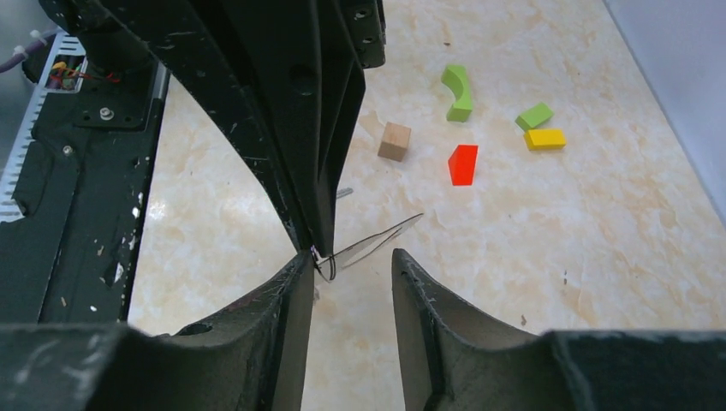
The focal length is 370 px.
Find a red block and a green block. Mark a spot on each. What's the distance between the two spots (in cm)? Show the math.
Red block: pixel (462, 162), depth ≈ 43.2 cm
Green block: pixel (538, 115), depth ≈ 49.8 cm
Gap across the image ≈ 14.0 cm
Depth gap = 49.8 - 43.2 = 6.6 cm
Total distance = √(gap across the image² + depth gap²) = √(14.0² + 6.6²) = 15.5 cm
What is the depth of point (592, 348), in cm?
3.3
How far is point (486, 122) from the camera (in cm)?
49.5
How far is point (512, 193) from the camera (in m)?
0.45
